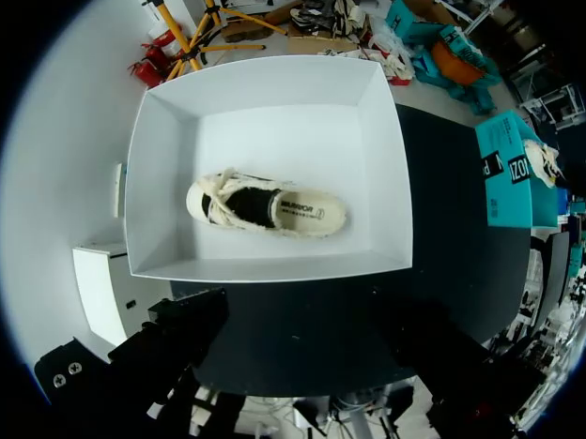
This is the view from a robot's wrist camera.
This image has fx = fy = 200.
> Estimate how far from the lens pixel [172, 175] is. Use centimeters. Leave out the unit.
33.0
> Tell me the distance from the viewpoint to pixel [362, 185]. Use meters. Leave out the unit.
0.341
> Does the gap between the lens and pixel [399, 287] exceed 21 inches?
No.
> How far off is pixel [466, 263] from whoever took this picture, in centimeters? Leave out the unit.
33.8
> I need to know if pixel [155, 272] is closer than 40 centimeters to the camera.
Yes.
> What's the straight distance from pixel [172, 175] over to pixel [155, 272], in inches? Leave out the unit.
7.6
